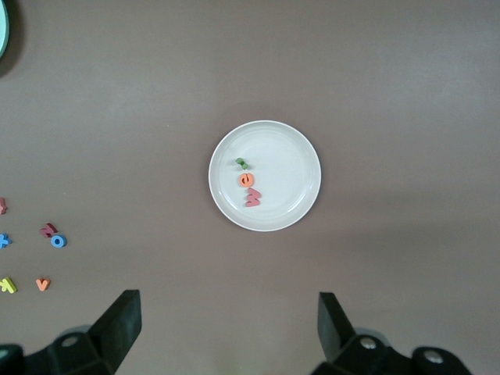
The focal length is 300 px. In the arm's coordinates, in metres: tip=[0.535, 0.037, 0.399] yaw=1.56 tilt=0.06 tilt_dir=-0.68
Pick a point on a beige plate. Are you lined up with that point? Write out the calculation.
Beige plate: pixel (290, 173)
Spot straight below the gripper: (251, 186)
Offset right in the picture ≈ 0.071 m
Offset up in the picture ≈ 0.025 m
Picture right, in the arm's axes = (cos(yaw), sin(yaw)) = (cos(1.56), sin(1.56)) = (0.011, 1.000)
Picture up, in the arm's axes = (-sin(yaw), cos(yaw)) = (-1.000, 0.011)
Move = offset right × picture right + offset up × picture up = 0.071 × (0.011, 1.000) + 0.025 × (-1.000, 0.011) = (-0.024, 0.071) m
Goal = tip + move = (0.535, 0.037) + (-0.024, 0.071) = (0.511, 0.108) m
Length of the move = √((-0.024)² + 0.071²) = 0.075 m
Lined up (within 0.02 m)? 0.075 ≥ 0.02, so no
